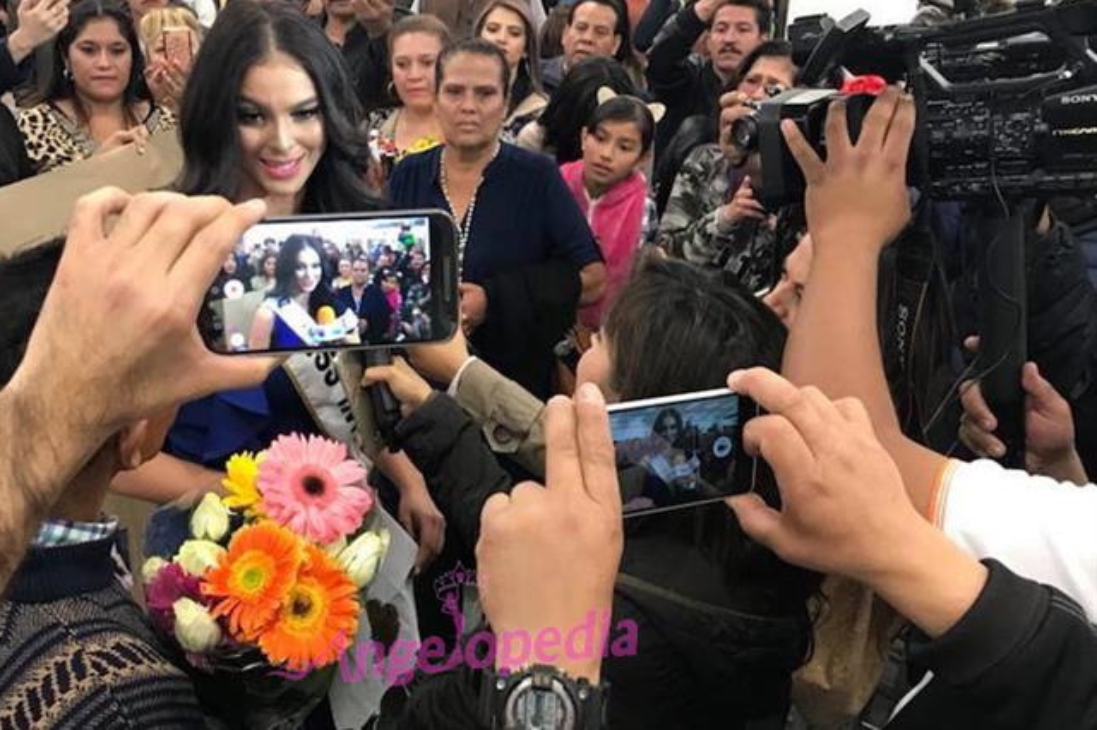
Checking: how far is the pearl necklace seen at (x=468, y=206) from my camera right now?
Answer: About 2.2 meters
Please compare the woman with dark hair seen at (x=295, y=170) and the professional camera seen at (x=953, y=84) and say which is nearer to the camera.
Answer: The professional camera
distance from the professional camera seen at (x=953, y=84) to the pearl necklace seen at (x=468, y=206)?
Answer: About 1.0 meters
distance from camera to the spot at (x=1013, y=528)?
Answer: About 1.1 meters
